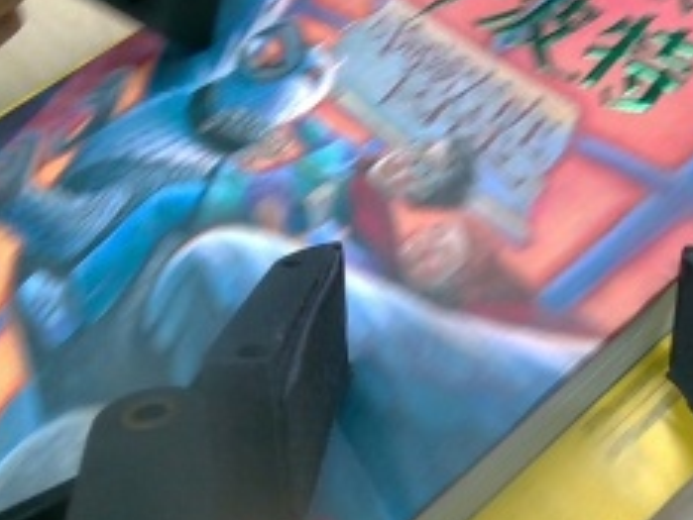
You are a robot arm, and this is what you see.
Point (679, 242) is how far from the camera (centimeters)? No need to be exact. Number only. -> 9
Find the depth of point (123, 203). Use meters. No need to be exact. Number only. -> 0.15
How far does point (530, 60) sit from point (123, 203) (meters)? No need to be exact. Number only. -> 0.09
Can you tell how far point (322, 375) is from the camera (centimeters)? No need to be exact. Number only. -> 8
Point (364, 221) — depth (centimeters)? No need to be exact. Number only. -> 12
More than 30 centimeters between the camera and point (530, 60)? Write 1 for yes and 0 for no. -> 0
